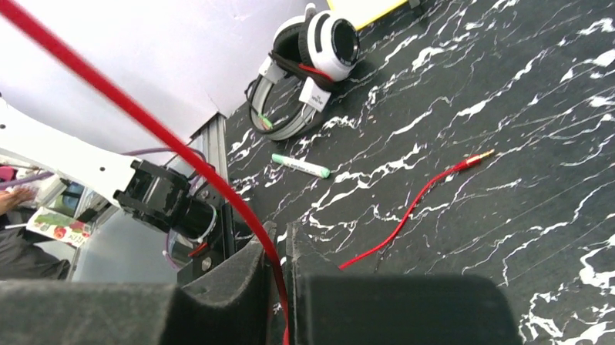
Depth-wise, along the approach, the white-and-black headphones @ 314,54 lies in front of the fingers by 0.358 m.
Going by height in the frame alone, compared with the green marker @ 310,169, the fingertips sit lower.
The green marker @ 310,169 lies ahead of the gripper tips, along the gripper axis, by 0.228 m.
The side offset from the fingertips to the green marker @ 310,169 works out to 0.027 m to the right.
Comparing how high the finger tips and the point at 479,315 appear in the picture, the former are higher.
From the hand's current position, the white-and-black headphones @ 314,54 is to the right.
